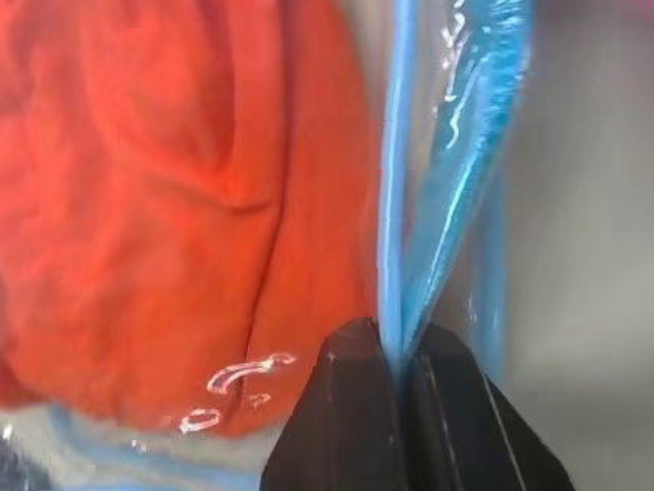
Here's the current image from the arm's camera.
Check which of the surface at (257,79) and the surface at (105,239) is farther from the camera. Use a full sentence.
From the camera's viewpoint, the farther of the surface at (257,79) and the surface at (105,239) is the surface at (105,239).

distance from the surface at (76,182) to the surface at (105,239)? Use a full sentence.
A string stretched from the surface at (76,182) to the surface at (105,239) would measure 0.019m.

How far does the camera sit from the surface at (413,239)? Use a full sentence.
From the viewpoint of this photo, the surface at (413,239) is 0.086m away.

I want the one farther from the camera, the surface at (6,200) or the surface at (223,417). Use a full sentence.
Of the surface at (6,200) and the surface at (223,417), the camera is farther from the surface at (6,200).

